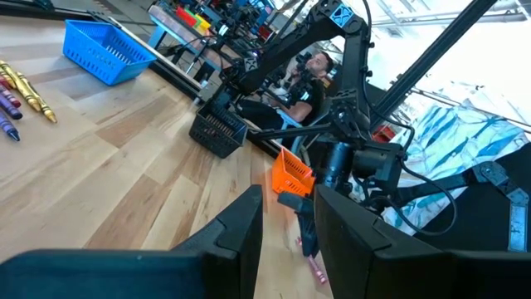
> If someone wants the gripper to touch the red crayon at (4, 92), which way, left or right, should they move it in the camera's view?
left
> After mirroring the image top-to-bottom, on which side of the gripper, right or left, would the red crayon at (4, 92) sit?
left
